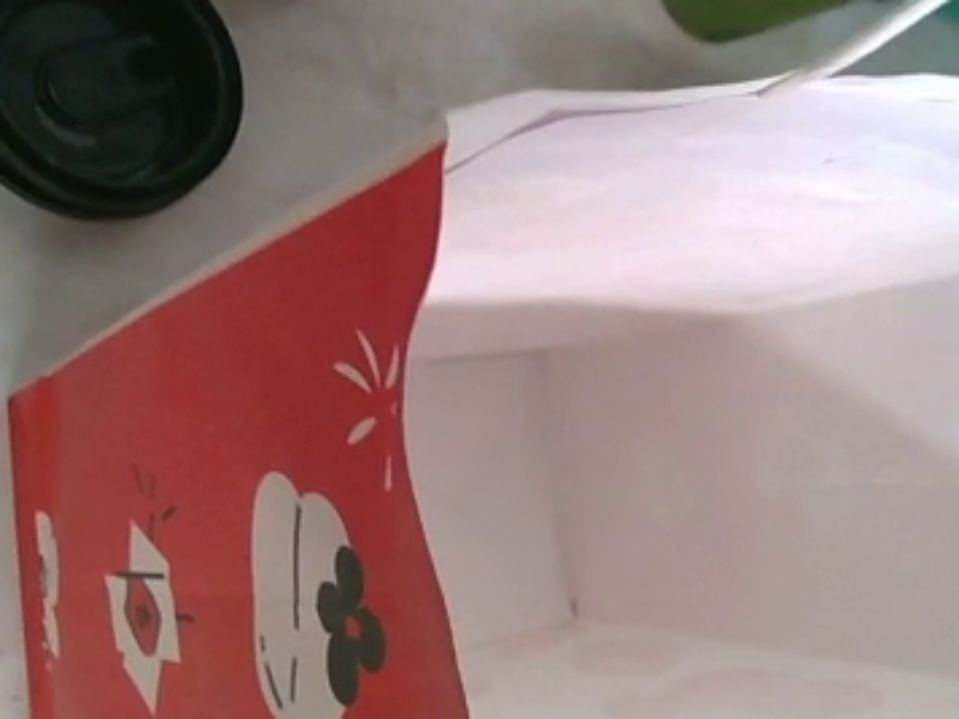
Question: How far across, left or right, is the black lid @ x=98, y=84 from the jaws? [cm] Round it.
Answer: 12 cm left.

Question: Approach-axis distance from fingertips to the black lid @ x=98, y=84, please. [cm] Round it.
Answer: Approximately 26 cm.

